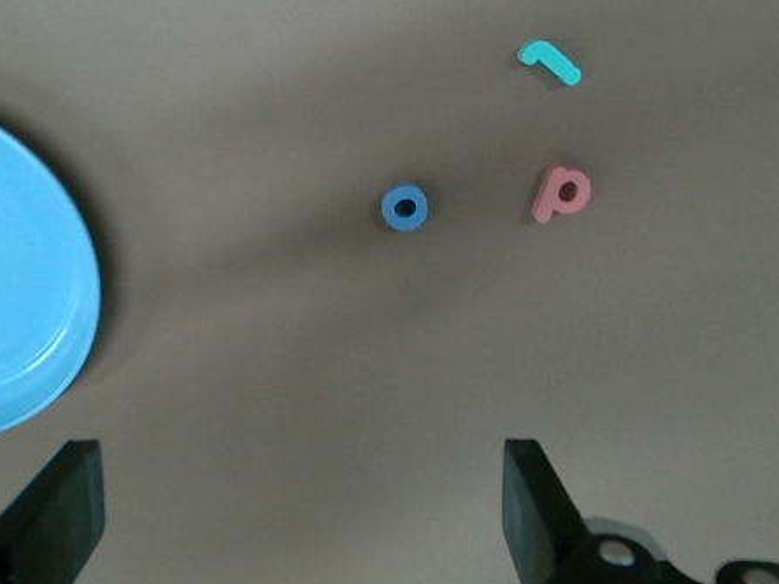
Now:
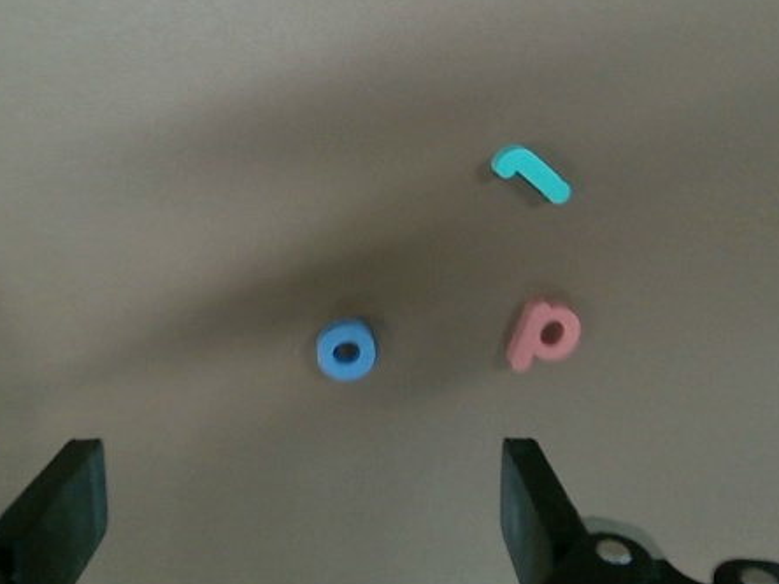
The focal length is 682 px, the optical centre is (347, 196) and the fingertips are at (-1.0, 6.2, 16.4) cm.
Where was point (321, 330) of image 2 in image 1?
[385, 190]
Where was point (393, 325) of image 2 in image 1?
[442, 186]
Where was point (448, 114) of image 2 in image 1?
[482, 15]
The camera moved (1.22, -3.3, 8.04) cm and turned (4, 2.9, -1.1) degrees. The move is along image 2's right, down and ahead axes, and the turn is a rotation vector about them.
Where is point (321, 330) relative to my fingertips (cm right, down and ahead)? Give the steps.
Match in image 1: (385, 190)
Lens distortion: small
Without the rotation = (385, 190) rotated by (-4, -2.9, 1.1) degrees = (350, 238)
Parallax in y = 238 - 330 = -92 px
Pixels from centre = 238 - 196 = 42 px
Depth = (focal length * move down - pixels from centre * move ahead) / parallax = (682 * (-3.3) - 42 * 8.04) / (-92) = (-2250.6 - 337.68) / (-92) = -2588.28 / (-92) = 28.1 cm
Right of the camera = (x - centre x) * depth / focal length = (321 - 347) * 28.1 / 682 = -1.1 cm
Down from the camera = (y - centre y) * depth / focal length = (330 - 196) * 28.1 / 682 = 5.5 cm
Offset = (right, down, depth) - fingertips = (-1.1, 5.5, 28.1) - (-1.0, 6.2, 16.4) = (-0.1, -0.7, 11.7) cm
Between the fingers? no
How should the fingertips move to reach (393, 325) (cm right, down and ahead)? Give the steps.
Match in image 1: (442, 186)
Lens distortion: small
Without the rotation = (442, 186) rotated by (-4, -2.9, 1.1) degrees = (407, 235)
Parallax in y = 235 - 325 = -90 px
Pixels from centre = 235 - 196 = 39 px
Depth = (focal length * move down - pixels from centre * move ahead) / parallax = (682 * (-3.3) - 39 * 8.04) / (-90) = (-2250.6 - 313.56) / (-90) = -2564.16 / (-90) = 28.5 cm
Right of the camera = (x - centre x) * depth / focal length = (393 - 347) * 28.5 / 682 = 1.9 cm
Down from the camera = (y - centre y) * depth / focal length = (325 - 196) * 28.5 / 682 = 5.4 cm
Offset = (right, down, depth) - fingertips = (1.9, 5.4, 28.5) - (-1.0, 6.2, 16.4) = (2.9, -0.8, 12.1) cm
Between the fingers? no
